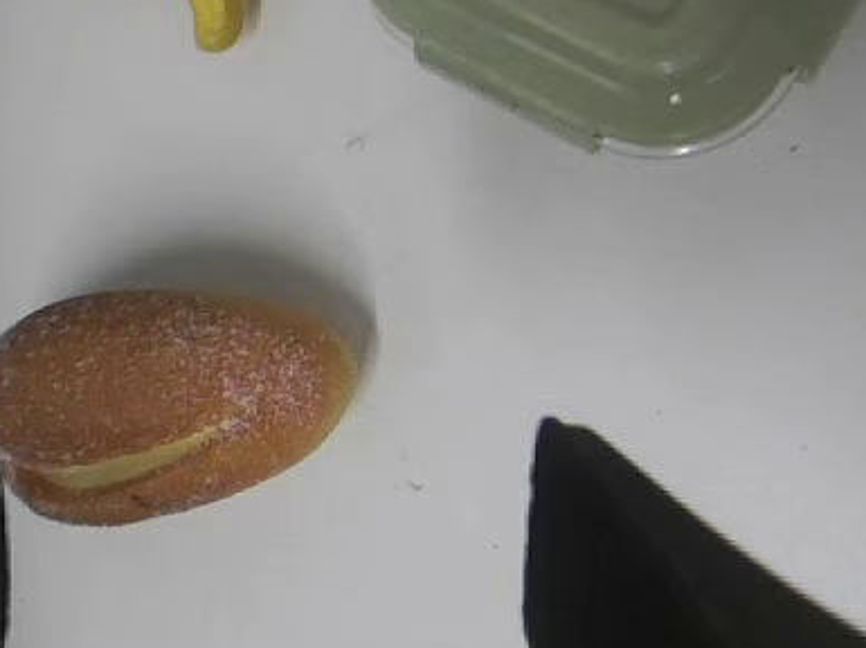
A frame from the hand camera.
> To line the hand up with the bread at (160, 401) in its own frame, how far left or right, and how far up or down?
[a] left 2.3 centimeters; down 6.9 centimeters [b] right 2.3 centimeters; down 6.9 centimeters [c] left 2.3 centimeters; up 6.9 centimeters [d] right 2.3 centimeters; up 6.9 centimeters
a
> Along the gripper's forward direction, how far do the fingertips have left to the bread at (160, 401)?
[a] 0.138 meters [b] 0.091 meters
a
